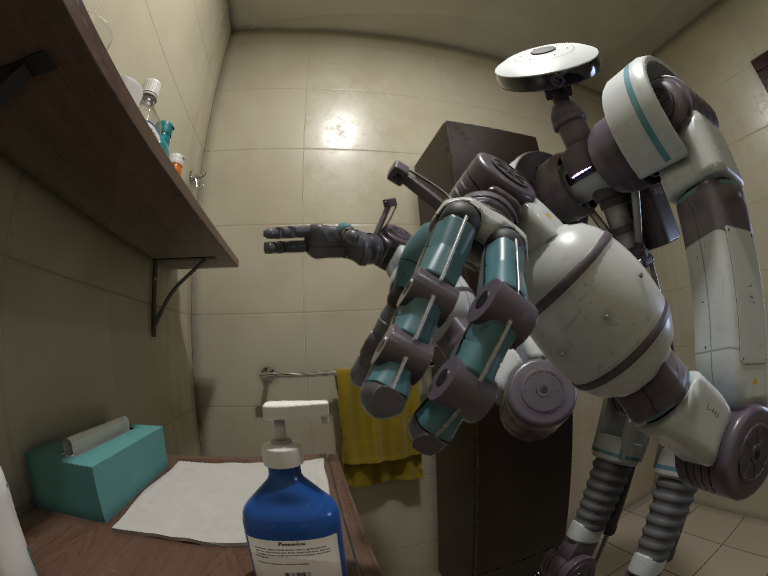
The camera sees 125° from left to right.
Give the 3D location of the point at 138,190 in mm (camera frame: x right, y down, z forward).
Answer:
(-337, -134, 387)

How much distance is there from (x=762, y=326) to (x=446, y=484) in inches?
40.33

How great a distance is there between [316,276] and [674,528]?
3.828 ft

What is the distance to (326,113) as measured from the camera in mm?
1245

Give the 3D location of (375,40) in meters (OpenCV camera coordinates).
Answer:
(-0.040, -1.164, 1.366)

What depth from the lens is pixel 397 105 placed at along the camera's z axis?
1323mm

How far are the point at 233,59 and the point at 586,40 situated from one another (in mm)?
1729

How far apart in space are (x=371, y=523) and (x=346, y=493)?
83.4cm

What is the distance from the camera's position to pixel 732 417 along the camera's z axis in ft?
0.763

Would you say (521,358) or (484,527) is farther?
(484,527)

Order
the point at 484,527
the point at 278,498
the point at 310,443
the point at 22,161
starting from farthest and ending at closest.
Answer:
1. the point at 310,443
2. the point at 484,527
3. the point at 22,161
4. the point at 278,498

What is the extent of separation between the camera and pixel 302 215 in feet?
3.814

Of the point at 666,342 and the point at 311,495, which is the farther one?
the point at 666,342

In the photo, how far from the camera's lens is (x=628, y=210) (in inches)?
22.58

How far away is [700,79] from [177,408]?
8.429 feet

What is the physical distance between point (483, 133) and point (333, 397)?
0.973 metres

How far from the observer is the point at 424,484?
1108mm

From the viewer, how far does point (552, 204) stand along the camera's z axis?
2.103ft

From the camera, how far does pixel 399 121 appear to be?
1311 mm

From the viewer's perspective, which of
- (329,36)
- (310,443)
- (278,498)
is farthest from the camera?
(329,36)

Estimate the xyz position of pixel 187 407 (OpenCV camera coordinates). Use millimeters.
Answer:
(-592, 360, 901)

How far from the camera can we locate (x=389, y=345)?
0.443 ft
